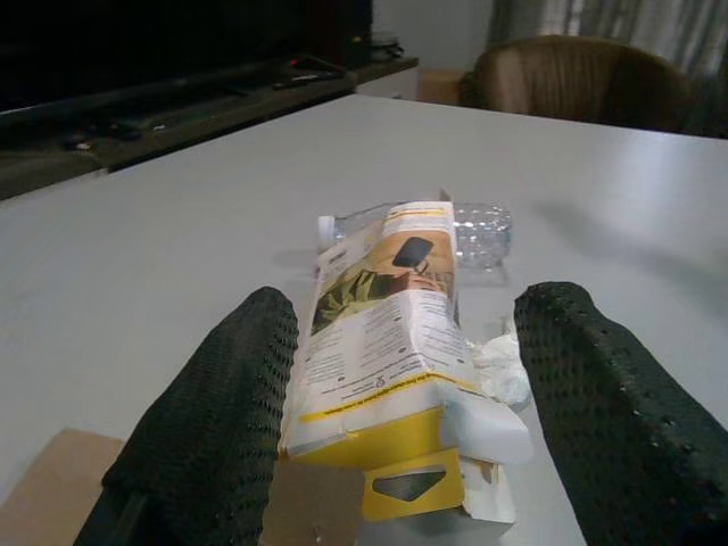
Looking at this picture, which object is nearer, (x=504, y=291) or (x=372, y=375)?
(x=372, y=375)

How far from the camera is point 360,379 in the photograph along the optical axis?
0.680 ft

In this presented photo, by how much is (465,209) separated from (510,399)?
0.17 metres

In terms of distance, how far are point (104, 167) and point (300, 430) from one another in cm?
89.5

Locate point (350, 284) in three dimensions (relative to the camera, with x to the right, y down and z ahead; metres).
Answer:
(-0.010, 0.007, 0.277)

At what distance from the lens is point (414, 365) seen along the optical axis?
193 mm

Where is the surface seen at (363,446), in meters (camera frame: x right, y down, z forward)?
(-0.002, 0.068, 0.183)

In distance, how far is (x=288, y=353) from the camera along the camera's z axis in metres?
0.09

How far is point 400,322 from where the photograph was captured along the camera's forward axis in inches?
8.76

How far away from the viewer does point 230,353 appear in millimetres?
75

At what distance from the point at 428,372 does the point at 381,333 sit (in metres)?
0.04

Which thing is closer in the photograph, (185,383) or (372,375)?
(185,383)

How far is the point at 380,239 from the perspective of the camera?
29.3cm

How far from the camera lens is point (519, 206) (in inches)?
18.49

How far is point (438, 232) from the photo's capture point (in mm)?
280

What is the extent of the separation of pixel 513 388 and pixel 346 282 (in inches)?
4.52

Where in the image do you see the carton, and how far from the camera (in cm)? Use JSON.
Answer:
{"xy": [387, 363], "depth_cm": 20.4}

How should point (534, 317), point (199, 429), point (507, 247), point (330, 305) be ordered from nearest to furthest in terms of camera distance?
point (199, 429)
point (534, 317)
point (330, 305)
point (507, 247)
